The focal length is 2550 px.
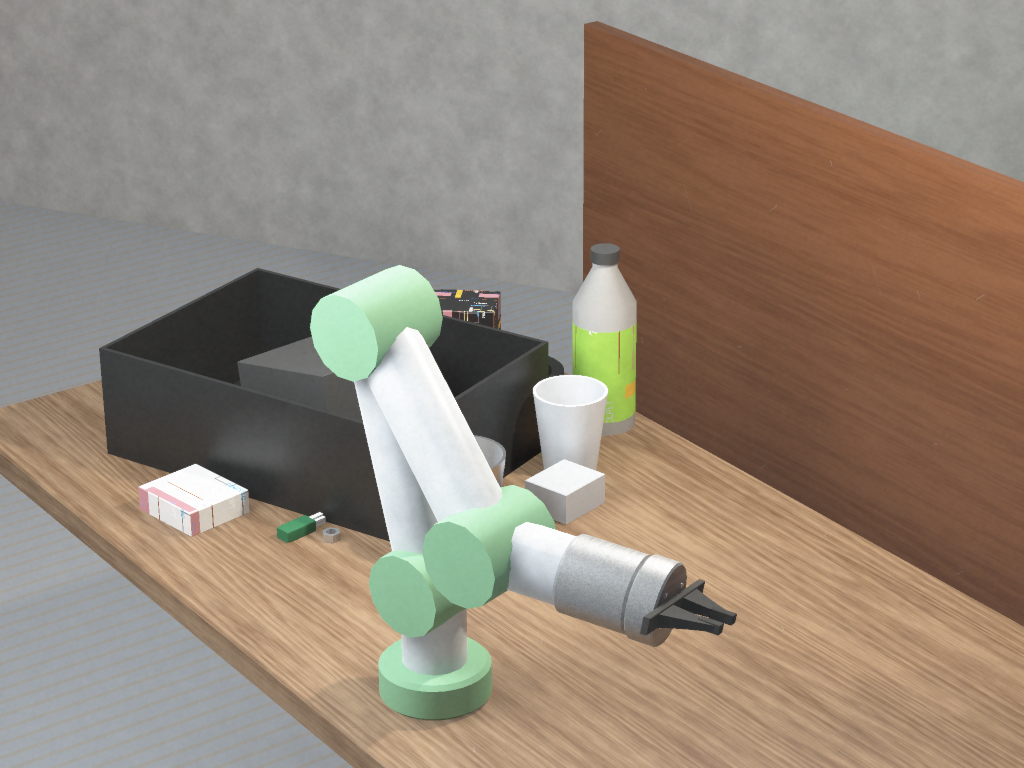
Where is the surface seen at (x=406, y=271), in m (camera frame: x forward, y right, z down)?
(2.124, -0.088, -0.094)

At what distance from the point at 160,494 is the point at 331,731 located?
16.77 inches

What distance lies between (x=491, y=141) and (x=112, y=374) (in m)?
2.622

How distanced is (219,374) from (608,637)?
2.200 ft

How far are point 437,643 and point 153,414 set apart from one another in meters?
0.558

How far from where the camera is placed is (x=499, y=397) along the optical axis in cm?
256.2

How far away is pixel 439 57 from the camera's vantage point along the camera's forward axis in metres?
5.141

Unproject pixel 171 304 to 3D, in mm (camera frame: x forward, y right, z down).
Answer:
(5185, -691, -161)

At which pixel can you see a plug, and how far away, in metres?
[300,527], 2.484 metres

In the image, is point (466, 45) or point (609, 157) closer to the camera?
point (609, 157)

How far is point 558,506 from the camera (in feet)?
8.230

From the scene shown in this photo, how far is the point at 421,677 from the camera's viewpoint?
2184 mm

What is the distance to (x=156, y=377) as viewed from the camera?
258.2 centimetres

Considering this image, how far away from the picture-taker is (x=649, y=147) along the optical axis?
3.035 m

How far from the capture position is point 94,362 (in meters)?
4.925

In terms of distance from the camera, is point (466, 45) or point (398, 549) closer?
point (398, 549)

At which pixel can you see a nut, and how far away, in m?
(331,535), 2.476 m

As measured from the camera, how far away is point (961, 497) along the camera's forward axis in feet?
8.970

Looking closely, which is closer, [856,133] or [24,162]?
[856,133]
